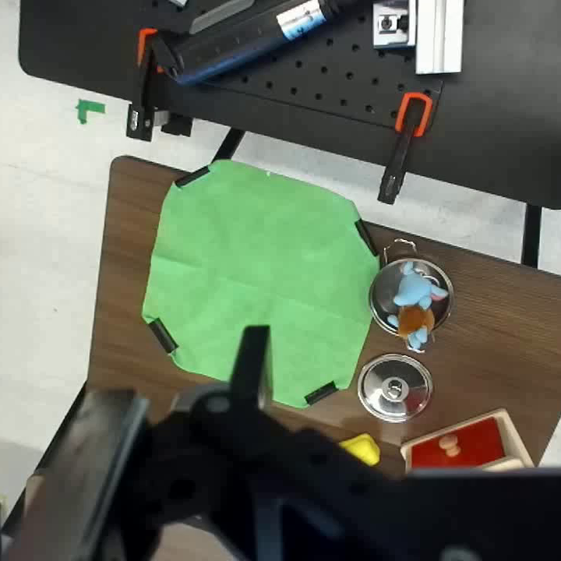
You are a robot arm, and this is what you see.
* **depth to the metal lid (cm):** 74.4
